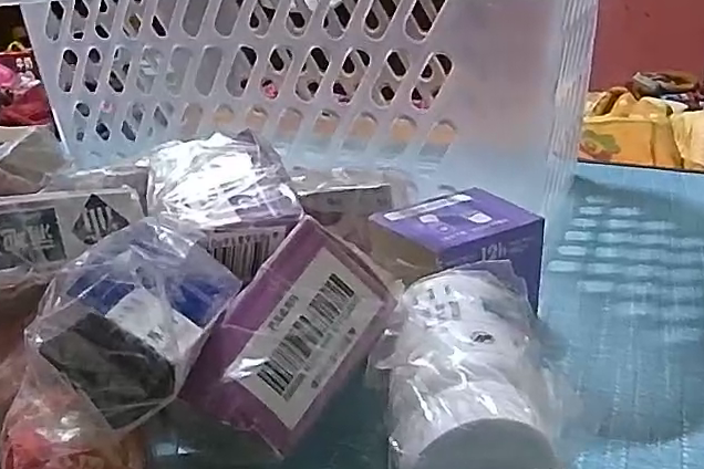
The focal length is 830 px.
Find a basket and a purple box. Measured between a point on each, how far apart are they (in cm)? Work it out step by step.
Basket: at (435, 51), depth ≈ 27.8 cm
Purple box: at (454, 231), depth ≈ 26.0 cm
Difference in the image plane ≈ 6.4 cm
Depth difference = 27.8 - 26.0 = 1.8 cm
Total distance = sqrt(difference in the image plane^2 + depth difference^2) = sqrt(6.4^2 + 1.8^2) = 6.6 cm
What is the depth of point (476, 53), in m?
0.274
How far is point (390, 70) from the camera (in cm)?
29.1
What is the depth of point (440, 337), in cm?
19.8
